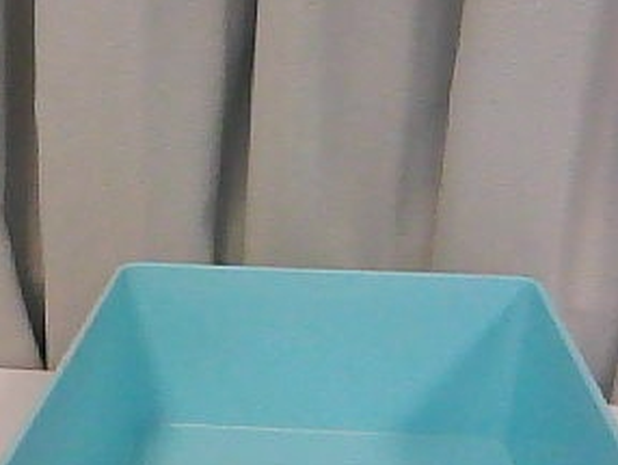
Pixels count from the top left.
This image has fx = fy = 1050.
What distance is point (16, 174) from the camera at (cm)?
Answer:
64.7 centimeters
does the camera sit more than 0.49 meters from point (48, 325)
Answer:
yes
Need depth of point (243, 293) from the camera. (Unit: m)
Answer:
0.589 meters
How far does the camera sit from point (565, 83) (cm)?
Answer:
58.6 centimeters
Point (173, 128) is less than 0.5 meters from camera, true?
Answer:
no
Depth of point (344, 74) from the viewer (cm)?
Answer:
60.3 centimeters
